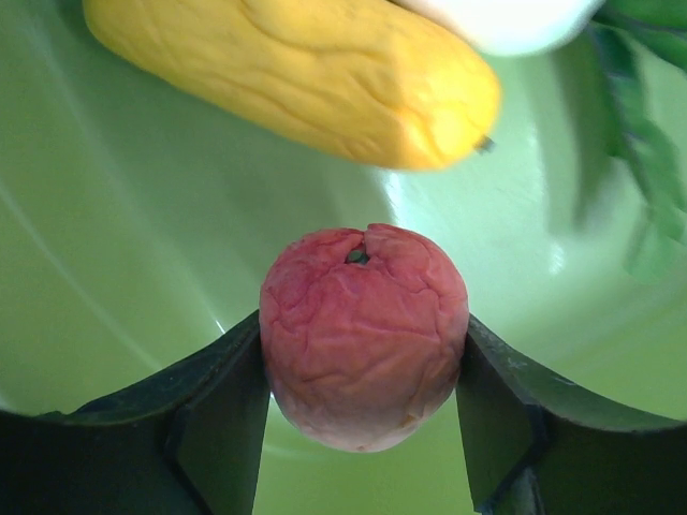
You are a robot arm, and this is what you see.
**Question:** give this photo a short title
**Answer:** gripper holding a wrinkled reddish fruit

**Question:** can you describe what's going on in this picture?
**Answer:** two dark gripper fingers are holding a wrinkled, reddish-pink round item that looks like a fruit. above it on a shiny green surface there's a long wrinkled yellow item, with part of something smooth and white and some green leafy bits near the top right.

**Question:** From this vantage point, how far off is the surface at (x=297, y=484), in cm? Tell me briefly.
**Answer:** Roughly 18.6 cm from the viewpoint.

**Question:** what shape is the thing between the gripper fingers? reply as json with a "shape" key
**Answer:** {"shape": "round"}

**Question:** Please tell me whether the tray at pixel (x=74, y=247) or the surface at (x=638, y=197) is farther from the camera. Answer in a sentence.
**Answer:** The surface at (x=638, y=197) is more distant.

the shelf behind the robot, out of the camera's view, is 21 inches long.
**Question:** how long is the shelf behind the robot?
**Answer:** 21 inches

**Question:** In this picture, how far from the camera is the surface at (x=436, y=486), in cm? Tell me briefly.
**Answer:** 17.9 cm from the camera.

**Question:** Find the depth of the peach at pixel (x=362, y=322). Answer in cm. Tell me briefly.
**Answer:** Close to 10.5 cm.

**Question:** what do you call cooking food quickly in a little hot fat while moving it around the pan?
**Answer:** sautéing

